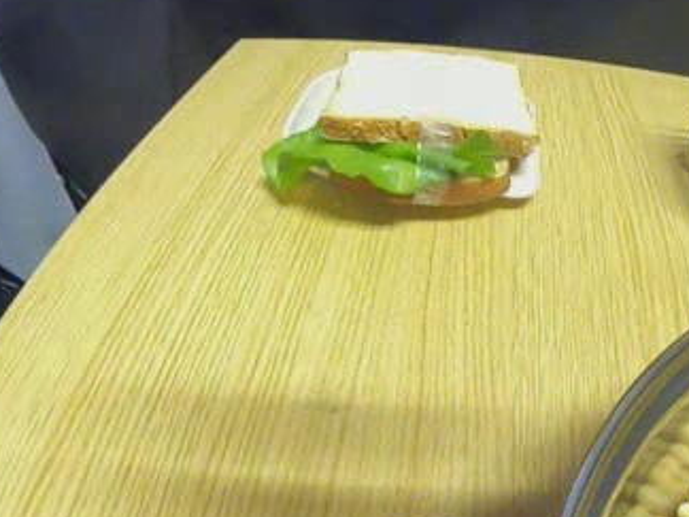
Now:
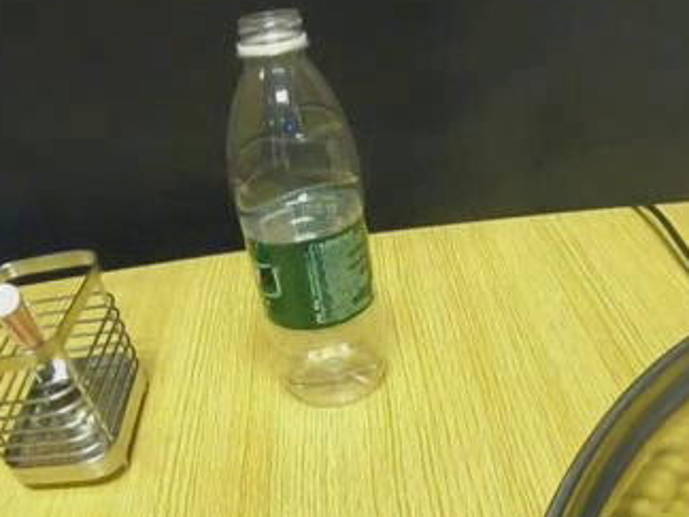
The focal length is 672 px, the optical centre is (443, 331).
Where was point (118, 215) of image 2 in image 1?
hidden
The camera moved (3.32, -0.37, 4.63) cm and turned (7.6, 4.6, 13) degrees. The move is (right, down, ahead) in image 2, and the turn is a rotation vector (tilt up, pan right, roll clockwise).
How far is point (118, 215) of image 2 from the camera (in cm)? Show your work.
Match in image 1: hidden, so can't triangulate
Estimated depth ≈ 50.5 cm
